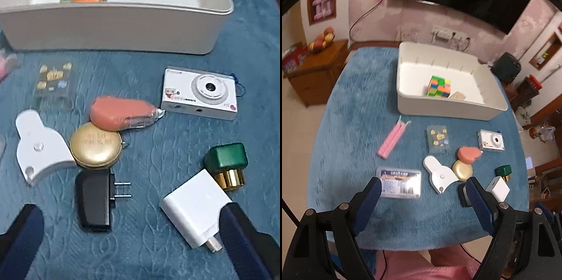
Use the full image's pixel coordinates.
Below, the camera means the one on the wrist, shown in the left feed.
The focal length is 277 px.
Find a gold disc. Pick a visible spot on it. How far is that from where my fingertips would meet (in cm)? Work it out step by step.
Where the fingertips would meet: at (134, 210), depth ~ 12.9 cm
Gold disc: at (95, 150), depth ~ 27.4 cm
Forward = object depth - fingertip depth = 27.4 - 12.9 = 14.5 cm
Right of the fingertips ~ -3.8 cm
Down from the fingertips ~ -2.1 cm
Distance = sqrt(forward**2 + right**2 + down**2) = sqrt(14.5**2 + (-3.8)**2 + (-2.1)**2) = 15.1 cm
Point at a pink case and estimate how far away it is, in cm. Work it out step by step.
Location: (121, 113)
Edges: (89, 111), (157, 119)
Apparent size = sqrt((157 - 89)**2 + (119 - 111)**2) = 68 px
Physical size ~ 7.3 cm
Distance = focal length * physical size / apparent size = 277 * 7.3 / 68 = 29.7 cm
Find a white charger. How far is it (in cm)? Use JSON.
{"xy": [196, 206], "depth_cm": 23.6}
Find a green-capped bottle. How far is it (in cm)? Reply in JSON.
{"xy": [226, 165], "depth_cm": 25.1}
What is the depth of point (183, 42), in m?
0.343
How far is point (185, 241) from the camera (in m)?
0.247
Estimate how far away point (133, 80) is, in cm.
34.0
